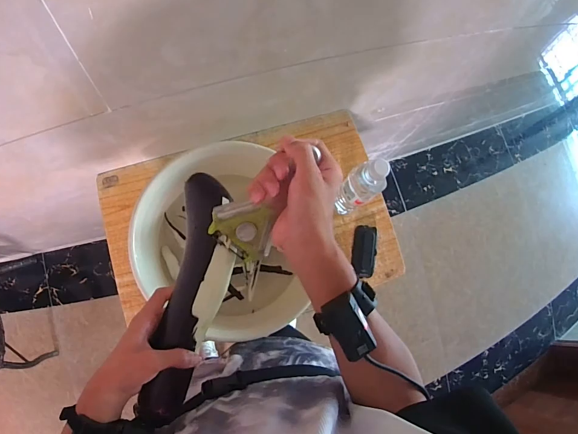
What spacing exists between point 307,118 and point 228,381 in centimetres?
59.5

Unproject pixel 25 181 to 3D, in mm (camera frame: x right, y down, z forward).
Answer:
(-571, -64, 665)

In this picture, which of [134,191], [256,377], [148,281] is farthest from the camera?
[134,191]

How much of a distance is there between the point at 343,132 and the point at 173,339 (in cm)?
62.1

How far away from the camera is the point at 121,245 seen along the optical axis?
0.726 meters

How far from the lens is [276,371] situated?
1.590ft

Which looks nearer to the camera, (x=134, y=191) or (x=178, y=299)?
(x=178, y=299)

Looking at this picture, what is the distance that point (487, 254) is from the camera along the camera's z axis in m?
1.746

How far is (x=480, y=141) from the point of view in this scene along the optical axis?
193.2 cm

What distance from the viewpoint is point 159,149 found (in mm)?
735

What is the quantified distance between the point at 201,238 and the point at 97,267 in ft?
4.057

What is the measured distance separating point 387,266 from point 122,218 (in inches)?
23.12

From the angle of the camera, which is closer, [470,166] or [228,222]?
[228,222]

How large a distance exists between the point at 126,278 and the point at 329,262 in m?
0.507

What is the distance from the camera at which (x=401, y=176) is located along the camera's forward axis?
1.734 meters

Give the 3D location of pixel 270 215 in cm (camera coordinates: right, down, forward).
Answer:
(-2.1, -0.1, 42.4)

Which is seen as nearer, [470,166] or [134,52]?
[134,52]

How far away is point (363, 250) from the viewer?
780 millimetres

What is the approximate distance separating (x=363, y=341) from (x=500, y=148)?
2.038m

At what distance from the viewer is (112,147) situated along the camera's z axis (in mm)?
652

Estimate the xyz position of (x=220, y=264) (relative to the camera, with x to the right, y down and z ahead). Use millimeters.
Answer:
(-76, 54, 416)

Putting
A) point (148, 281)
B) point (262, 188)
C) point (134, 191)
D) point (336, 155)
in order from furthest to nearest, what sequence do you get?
point (336, 155) > point (134, 191) > point (148, 281) > point (262, 188)

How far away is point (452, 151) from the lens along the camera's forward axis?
6.092ft
